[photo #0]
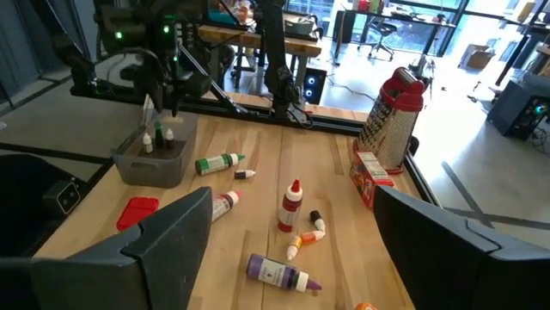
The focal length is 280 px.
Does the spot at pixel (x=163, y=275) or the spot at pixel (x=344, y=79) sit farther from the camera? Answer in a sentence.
The spot at pixel (x=344, y=79), it's more distant.
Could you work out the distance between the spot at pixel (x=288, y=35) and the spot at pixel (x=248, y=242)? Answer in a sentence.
My estimate is 149 cm.
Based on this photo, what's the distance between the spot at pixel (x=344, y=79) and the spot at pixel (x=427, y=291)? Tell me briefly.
About 384 cm apart.
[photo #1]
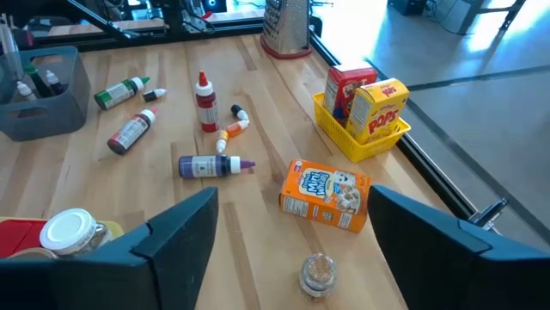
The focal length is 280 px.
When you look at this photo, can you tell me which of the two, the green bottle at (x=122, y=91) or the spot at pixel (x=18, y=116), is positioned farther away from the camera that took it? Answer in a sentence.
My answer is the green bottle at (x=122, y=91).
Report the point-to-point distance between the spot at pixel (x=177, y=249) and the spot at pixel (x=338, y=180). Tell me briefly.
About 36 cm, straight-line.
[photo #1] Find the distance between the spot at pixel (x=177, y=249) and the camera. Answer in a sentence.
Its depth is about 7 cm.
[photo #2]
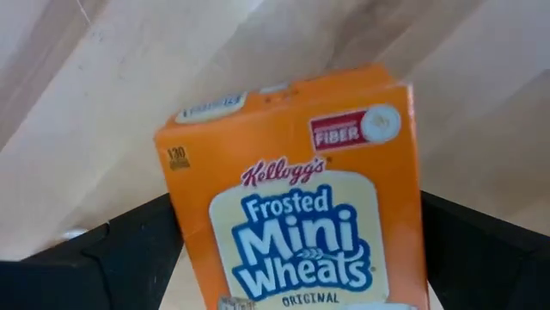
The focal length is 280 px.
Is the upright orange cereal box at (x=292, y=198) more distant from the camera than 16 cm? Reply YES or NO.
NO
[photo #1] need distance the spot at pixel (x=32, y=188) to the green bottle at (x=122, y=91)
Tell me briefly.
About 24 cm apart.
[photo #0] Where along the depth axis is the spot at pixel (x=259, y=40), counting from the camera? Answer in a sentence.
The camera is 164 cm from the spot at pixel (x=259, y=40).
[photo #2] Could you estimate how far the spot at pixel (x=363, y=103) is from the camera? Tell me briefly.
Roughly 7 cm from the viewpoint.
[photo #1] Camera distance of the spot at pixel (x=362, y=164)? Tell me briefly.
Around 49 cm.
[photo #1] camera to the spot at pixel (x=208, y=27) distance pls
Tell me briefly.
Around 81 cm.
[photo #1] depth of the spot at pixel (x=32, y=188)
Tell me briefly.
Looks like 43 cm.
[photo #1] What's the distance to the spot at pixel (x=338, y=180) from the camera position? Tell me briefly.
Roughly 41 cm.
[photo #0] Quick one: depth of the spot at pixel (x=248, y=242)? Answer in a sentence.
Its depth is about 51 cm.
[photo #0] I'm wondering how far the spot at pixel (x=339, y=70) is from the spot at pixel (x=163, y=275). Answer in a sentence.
It's about 421 cm.
